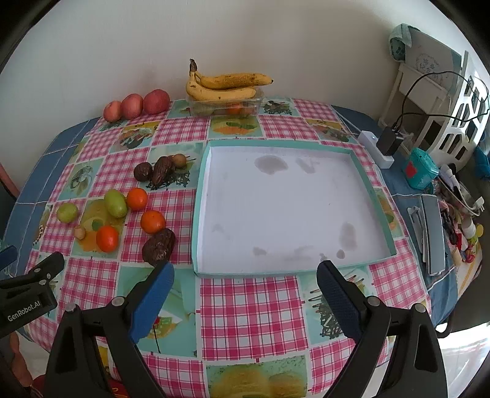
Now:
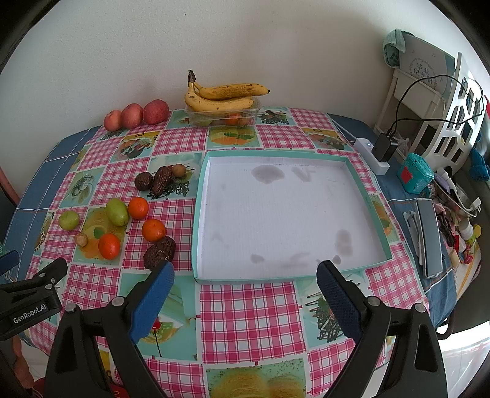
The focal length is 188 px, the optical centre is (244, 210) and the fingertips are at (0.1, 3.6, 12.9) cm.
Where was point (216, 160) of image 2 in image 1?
[217, 149]
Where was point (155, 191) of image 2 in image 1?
[154, 182]
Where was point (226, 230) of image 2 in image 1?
[227, 222]
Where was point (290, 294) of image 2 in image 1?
[292, 288]
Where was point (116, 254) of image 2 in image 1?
[115, 246]
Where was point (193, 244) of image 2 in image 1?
[193, 236]
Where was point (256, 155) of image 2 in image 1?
[258, 145]
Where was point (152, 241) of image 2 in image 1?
[151, 233]
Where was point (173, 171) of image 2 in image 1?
[174, 161]
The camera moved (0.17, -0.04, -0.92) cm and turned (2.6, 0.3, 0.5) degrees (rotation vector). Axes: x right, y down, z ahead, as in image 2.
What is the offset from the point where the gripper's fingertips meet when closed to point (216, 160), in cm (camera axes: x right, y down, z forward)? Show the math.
In image 1: (217, 149)
Lens distortion: small
Without the rotation = (217, 149) rotated by (-2.6, -0.3, -0.5) degrees = (216, 158)
Parallax in y = 158 - 160 = -2 px, too small to triangulate
Depth ~ 35.0 cm
Right of the camera ~ -5.4 cm
Down from the camera ~ -9.6 cm
Offset = (right, down, depth) - fingertips = (-5.4, -9.6, 35.0) - (0.1, 3.6, 12.9) = (-5.5, -13.2, 22.1) cm
Between the fingers? no
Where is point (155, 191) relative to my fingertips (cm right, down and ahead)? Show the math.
In image 1: (154, 182)
Lens distortion: small
Without the rotation = (154, 182) rotated by (-2.6, -0.3, -0.5) degrees = (153, 191)
Parallax in x = 153 - 155 = -2 px, too small to triangulate
Depth ~ 29.7 cm
Right of the camera ~ -15.3 cm
Down from the camera ~ -3.2 cm
Offset = (right, down, depth) - fingertips = (-15.3, -3.2, 29.7) - (0.1, 3.6, 12.9) = (-15.4, -6.8, 16.8) cm
Between the fingers? no
